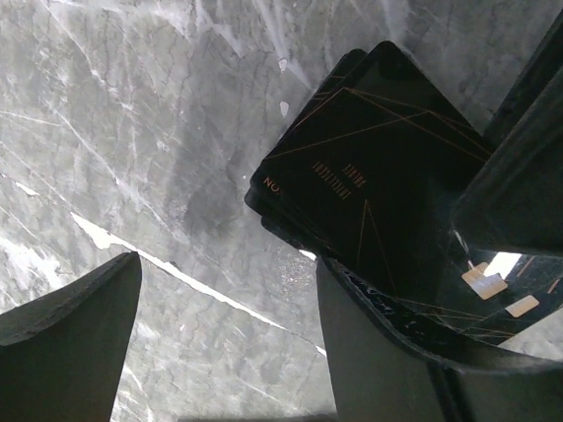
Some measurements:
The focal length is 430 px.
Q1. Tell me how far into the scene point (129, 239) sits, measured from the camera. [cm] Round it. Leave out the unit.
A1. 17

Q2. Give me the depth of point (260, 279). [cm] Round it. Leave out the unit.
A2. 16

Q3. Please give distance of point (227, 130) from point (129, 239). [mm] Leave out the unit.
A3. 65

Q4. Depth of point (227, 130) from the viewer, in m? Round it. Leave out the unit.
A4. 0.15

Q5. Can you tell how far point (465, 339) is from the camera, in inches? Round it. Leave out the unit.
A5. 3

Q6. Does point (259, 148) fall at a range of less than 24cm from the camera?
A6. Yes

